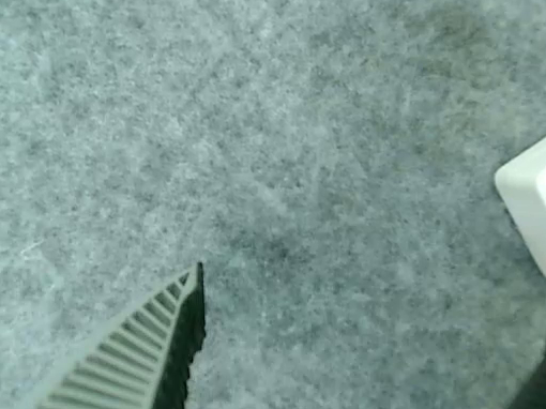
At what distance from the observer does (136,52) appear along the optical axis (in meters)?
0.130

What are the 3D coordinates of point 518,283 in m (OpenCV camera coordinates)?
(0.079, 0.025, 0.161)

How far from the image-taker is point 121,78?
5.12 inches

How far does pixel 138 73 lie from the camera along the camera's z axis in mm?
131

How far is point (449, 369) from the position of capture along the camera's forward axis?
16.0 centimetres

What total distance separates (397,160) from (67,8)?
0.102 m

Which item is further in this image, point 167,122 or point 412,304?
point 412,304

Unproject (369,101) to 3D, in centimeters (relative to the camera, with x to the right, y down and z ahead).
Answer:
(2.9, -3.1, 14.4)

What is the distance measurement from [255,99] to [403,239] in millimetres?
62

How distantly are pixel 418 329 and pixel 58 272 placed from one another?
0.109m

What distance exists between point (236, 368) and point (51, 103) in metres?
0.092

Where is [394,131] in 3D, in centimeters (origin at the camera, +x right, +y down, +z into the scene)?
(3.6, -2.2, 14.6)

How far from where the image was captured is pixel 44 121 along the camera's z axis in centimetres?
12.8

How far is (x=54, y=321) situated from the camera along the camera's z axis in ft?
0.439

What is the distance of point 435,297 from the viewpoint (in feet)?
0.511

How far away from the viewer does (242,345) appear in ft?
0.476

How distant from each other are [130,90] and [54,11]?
1.09 inches

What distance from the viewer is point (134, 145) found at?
13.3 centimetres

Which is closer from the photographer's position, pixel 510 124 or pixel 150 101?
pixel 150 101

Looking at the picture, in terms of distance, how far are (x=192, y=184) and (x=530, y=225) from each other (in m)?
0.101
